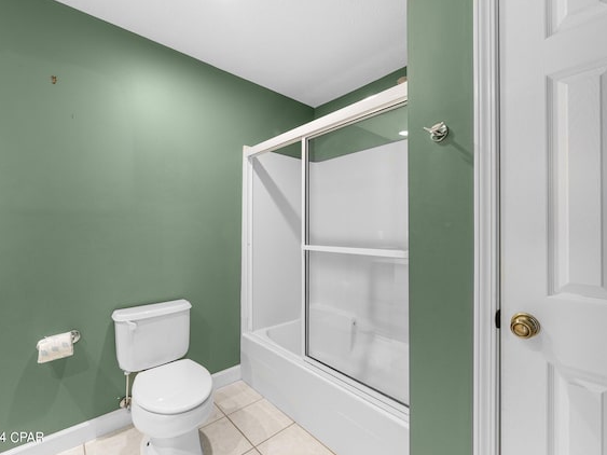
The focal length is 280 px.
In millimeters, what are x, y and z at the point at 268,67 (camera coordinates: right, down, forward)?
(-266, -1254, 2193)

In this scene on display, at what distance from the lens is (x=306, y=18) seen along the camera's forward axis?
1.69 m

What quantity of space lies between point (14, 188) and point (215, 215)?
107 cm

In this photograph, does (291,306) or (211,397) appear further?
(291,306)

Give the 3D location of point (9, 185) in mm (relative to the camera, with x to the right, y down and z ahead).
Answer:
(-1514, -215, 1485)

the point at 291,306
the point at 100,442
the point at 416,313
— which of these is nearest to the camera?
the point at 416,313

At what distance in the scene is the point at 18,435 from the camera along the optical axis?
4.94 ft

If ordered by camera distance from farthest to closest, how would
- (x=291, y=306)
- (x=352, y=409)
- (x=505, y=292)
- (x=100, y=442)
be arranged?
1. (x=291, y=306)
2. (x=100, y=442)
3. (x=352, y=409)
4. (x=505, y=292)

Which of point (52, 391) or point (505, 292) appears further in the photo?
point (52, 391)

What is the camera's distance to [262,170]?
2405mm

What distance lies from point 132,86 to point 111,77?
0.11 meters

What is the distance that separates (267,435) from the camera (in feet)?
5.59

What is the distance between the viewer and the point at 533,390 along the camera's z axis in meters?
0.81

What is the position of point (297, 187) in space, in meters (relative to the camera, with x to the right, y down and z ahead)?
(-0.05, -0.34, 2.34)

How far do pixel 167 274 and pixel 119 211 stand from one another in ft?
1.67

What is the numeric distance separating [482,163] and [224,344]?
2.15 metres

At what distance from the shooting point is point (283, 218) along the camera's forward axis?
8.13ft

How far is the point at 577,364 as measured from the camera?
75 cm

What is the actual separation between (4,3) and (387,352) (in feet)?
9.23

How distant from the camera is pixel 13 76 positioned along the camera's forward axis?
1.50m

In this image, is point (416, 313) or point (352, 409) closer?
point (416, 313)

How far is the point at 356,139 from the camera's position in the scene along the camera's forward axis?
176 cm

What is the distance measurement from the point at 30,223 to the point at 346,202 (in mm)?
1794
